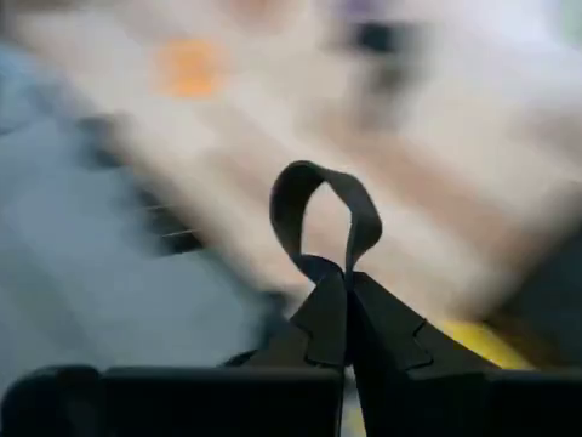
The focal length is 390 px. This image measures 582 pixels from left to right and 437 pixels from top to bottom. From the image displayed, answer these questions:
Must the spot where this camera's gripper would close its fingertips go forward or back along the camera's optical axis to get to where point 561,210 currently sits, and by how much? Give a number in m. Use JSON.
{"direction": "forward", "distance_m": 0.149}

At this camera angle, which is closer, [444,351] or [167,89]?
[444,351]

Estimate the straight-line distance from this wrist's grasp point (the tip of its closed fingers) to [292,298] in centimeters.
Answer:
26.1

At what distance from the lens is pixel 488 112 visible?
10.88 inches

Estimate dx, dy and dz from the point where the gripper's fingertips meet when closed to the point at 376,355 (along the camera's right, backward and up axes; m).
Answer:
(0.000, 0.037, -0.006)

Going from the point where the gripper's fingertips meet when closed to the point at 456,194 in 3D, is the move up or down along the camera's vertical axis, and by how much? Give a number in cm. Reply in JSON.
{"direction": "up", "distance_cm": 3.7}

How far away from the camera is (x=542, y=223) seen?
0.264 m

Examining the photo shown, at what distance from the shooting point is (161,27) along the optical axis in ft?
1.388

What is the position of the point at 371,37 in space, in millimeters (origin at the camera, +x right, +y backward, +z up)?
(65, -313, 145)

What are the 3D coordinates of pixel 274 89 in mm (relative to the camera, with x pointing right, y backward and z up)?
(-15, -361, 118)

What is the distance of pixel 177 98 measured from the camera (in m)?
0.419

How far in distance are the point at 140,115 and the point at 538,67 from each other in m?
0.387

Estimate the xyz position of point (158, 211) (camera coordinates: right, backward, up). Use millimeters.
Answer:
(-139, -420, 7)

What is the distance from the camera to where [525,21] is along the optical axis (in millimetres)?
261

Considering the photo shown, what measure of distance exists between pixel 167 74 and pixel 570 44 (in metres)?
0.361

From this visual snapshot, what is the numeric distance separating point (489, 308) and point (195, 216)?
28.9cm

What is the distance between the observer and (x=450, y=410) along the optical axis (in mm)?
43

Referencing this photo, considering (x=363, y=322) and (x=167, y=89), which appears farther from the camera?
(x=167, y=89)

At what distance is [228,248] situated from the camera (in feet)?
1.313

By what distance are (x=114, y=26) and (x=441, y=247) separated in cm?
43.0

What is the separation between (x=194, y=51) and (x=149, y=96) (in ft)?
0.249

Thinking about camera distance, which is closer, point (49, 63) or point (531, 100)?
point (531, 100)

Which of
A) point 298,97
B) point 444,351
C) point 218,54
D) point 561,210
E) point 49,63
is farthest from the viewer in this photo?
point 49,63

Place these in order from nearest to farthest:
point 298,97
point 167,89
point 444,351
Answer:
1. point 444,351
2. point 298,97
3. point 167,89

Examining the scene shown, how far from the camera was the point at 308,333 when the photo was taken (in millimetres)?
70

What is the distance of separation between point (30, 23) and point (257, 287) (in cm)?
47.4

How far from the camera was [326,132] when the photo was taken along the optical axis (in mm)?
339
